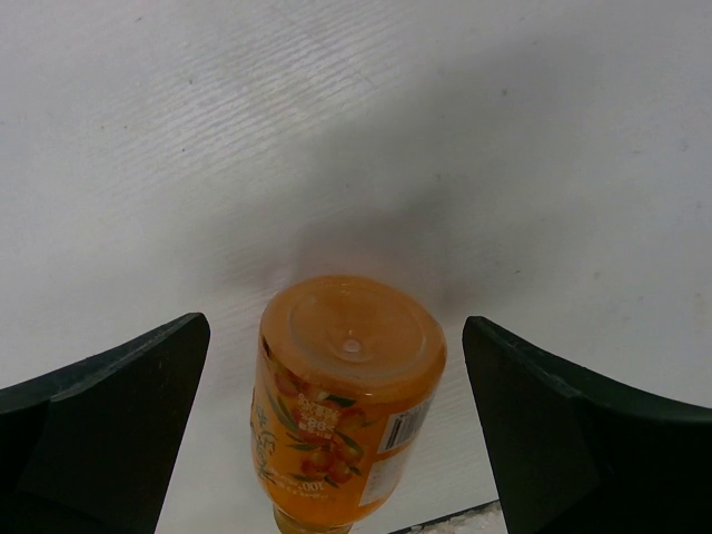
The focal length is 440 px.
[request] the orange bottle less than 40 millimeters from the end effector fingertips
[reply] yes
